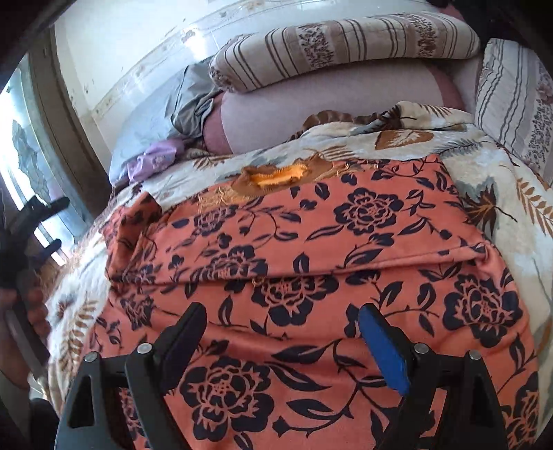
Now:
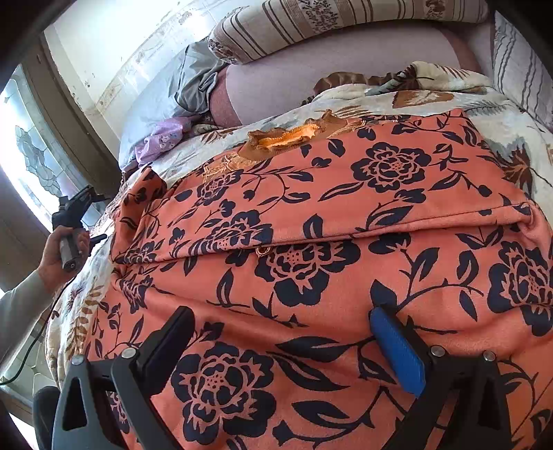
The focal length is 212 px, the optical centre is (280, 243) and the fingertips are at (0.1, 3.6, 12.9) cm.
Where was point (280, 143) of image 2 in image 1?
[271, 181]
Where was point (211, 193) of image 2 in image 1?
[208, 224]
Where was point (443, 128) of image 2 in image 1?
[418, 174]
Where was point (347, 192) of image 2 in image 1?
[329, 234]
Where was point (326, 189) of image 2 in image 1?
[312, 231]
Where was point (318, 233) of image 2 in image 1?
[305, 269]
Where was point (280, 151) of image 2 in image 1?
[271, 190]
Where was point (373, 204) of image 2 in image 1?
[350, 245]
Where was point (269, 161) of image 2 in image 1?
[261, 199]
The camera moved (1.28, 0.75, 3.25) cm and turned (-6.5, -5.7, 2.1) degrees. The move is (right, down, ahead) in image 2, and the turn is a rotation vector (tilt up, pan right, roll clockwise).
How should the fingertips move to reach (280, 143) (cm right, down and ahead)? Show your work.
Match in image 1: (271, 181)
Lens distortion: too large to triangulate
Depth by eye ≈ 28.0 cm
Right of the camera ≈ 0.0 cm
Down from the camera ≈ -14.2 cm
From the fingertips = (right, down, depth) - fingertips = (0.0, -14.2, 28.0) - (0.1, 3.6, 12.9) = (-0.1, -17.8, 15.1) cm
Would closing now pinch that exact spot? no
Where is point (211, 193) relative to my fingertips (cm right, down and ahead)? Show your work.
Match in image 1: (208, 224)
Lens distortion: small
With the camera's turn undone = (208, 224) rotated by (6.5, 5.7, -2.1) degrees = (229, 203)
Shift in x = 229 - 211 = 18 px
Pixels from centre = 229 - 280 = -51 px
Depth = (focal length * move right - pixels from centre * move ahead) / shift = (212 * 1.28 - (-51) * 3.25) / 18 = (271.36 - (-165.75)) / 18 = 437.11 / 18 = 24.3 cm
Right of the camera ≈ -8.3 cm
Down from the camera ≈ -6.1 cm
From the fingertips = (right, down, depth) - fingertips = (-8.3, -6.1, 24.3) - (0.1, 3.6, 12.9) = (-8.4, -9.7, 11.4) cm
Would closing now pinch that exact spot? no
